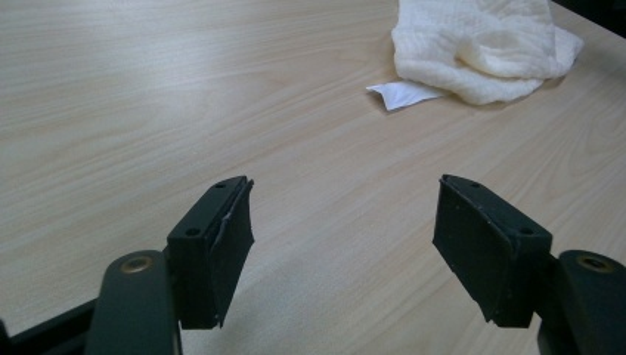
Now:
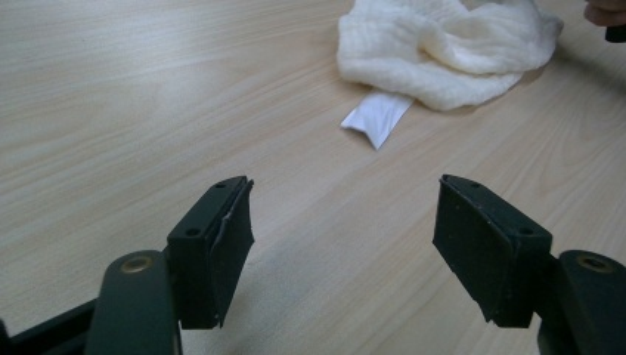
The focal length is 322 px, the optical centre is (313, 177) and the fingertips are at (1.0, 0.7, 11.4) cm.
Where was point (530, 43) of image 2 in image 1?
[551, 56]
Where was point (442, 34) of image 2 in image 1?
[476, 44]
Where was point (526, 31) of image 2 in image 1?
[548, 46]
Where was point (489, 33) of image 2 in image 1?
[517, 43]
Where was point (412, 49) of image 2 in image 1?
[451, 56]
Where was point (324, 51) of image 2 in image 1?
[351, 66]
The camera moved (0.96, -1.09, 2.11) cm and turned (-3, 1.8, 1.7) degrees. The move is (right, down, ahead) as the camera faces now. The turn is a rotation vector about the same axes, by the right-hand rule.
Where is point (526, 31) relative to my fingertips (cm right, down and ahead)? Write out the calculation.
Match in image 1: (548, 46)
Lens distortion: small
Without the rotation = (548, 46) rotated by (3, -1.8, -1.7) degrees = (534, 22)
Disparity in y = 22 - 31 = -9 px, too small to triangulate
Estimated depth ≈ 25.8 cm
Right of the camera ≈ 17.3 cm
Down from the camera ≈ -11.8 cm
From the fingertips = (right, down, depth) - fingertips = (17.3, -11.8, 25.8) - (1.0, 0.7, 11.4) = (16.3, -12.5, 14.4) cm
Between the fingers? no
